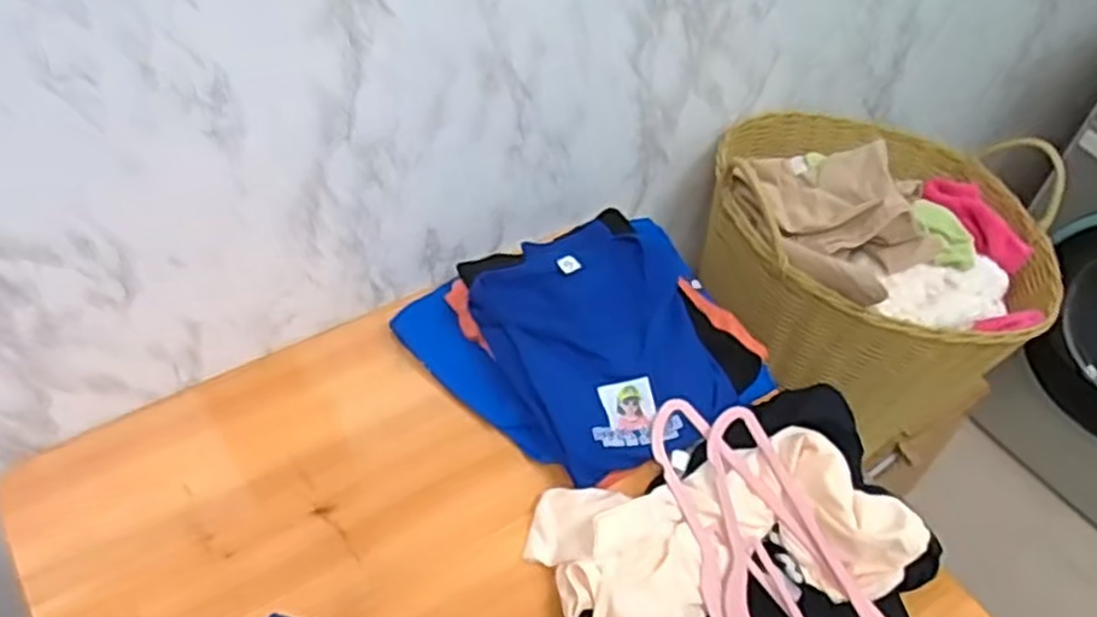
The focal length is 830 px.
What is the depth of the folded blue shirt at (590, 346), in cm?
91.7
